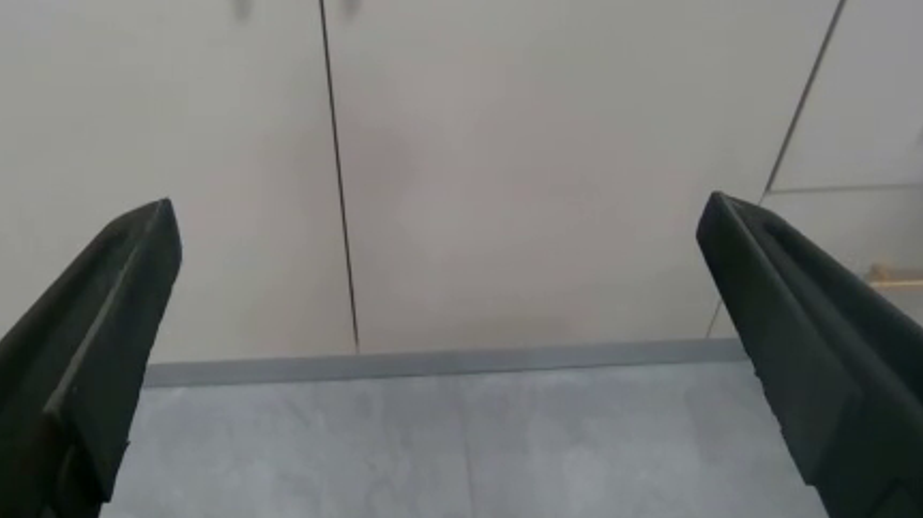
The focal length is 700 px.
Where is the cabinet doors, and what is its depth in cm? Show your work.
Location: (568, 95)
Edges: (337, 104), (793, 104)
Apparent size = 793 - 337 = 456 px
Physical size ~ 40.1 cm
Distance = focal length * physical size / apparent size = 700 * 40.1 / 456 = 61.6 cm
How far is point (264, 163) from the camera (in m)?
0.624
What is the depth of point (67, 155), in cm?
60.4
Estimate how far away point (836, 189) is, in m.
0.684
